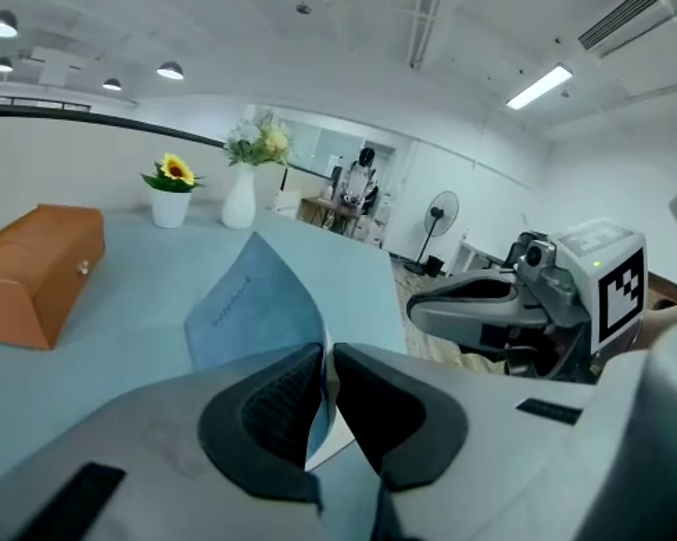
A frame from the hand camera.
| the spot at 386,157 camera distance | 3.59 m |
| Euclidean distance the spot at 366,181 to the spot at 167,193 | 2.64 m |
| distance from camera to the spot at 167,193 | 0.38 m |
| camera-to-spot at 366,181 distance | 2.67 m |
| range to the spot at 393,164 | 3.53 m |
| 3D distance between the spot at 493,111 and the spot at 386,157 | 2.16 m |
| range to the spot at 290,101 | 2.93 m |
